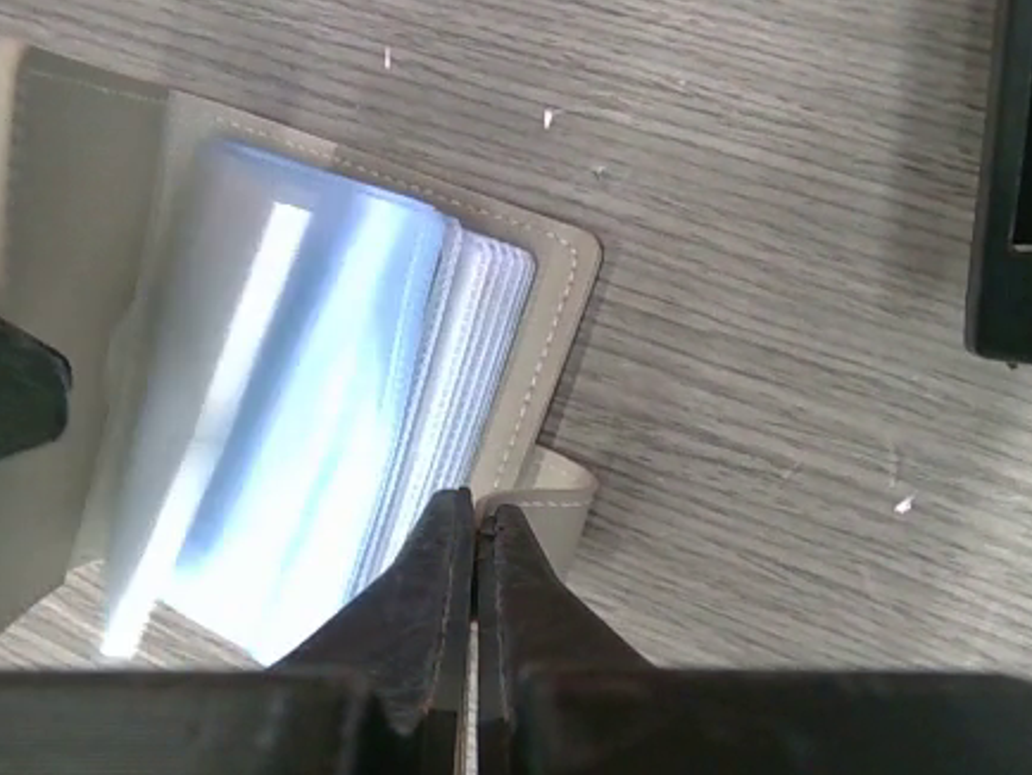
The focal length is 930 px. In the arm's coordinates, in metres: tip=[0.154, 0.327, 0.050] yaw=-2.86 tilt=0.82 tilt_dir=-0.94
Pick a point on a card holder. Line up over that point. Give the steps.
Card holder: at (91, 150)
Going straight down, the gripper lands at: (538, 486)
Gap right in the picture ≈ -0.071 m
Gap up in the picture ≈ 0.061 m
Picture right, in the arm's axes = (cos(yaw), sin(yaw)) = (cos(-2.86), sin(-2.86)) = (-0.961, -0.278)
Picture up, in the arm's axes = (-sin(yaw), cos(yaw)) = (0.278, -0.961)
Move = gap right × picture right + gap up × picture up = -0.071 × (-0.961, -0.278) + 0.061 × (0.278, -0.961) = (0.085, -0.039) m
New position = tip + move = (0.154, 0.327) + (0.085, -0.039) = (0.239, 0.288) m
Distance to move = √(0.085² + (-0.039)²) = 0.094 m
Lined up before moving (within 0.02 m)? 0.094 ≥ 0.02, so no
